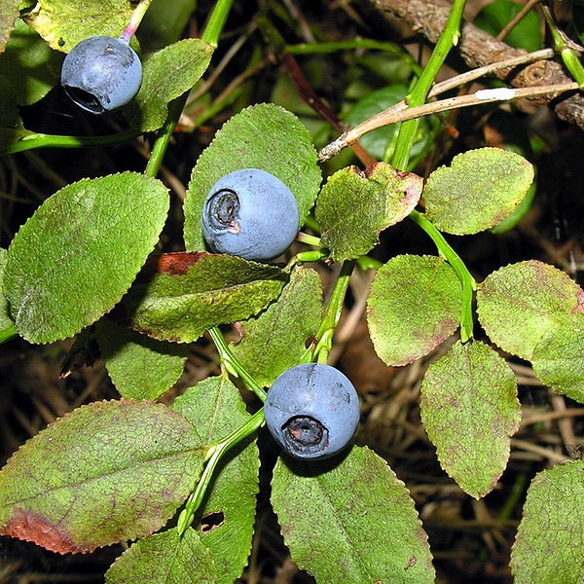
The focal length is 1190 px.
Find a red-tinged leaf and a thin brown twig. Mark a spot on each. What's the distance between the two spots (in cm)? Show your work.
Red-tinged leaf: pixel (198, 293), depth: about 10.0 cm
Thin brown twig: pixel (435, 109), depth: about 10.9 cm
Difference across the image: about 2.7 cm
Depth difference = 10.9 - 10.0 = 0.9 cm
Total distance = sqrt(difference across the image^2 + depth difference^2) = sqrt(2.7^2 + 0.9^2) = 2.8 cm
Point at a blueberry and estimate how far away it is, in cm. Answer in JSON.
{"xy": [250, 215], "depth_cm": 9.5}
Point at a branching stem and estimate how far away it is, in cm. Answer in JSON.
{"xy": [212, 465], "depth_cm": 10.2}
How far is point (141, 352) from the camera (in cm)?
10.6
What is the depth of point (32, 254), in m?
0.097
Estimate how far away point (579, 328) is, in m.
0.100
